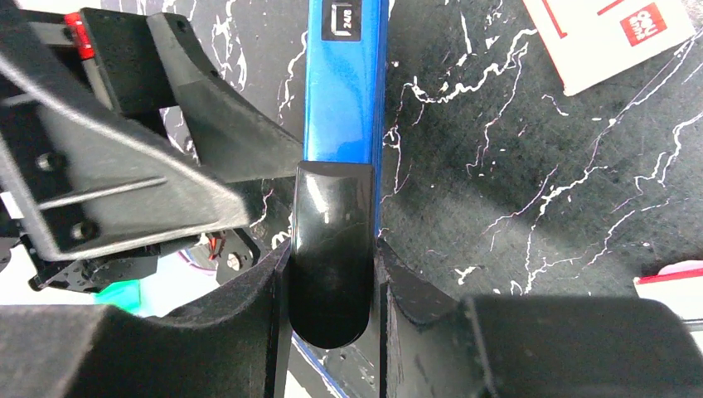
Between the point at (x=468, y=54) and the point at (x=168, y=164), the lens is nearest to the point at (x=168, y=164).
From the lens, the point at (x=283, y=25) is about 243 mm away.
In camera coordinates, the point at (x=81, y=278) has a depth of 301 mm.
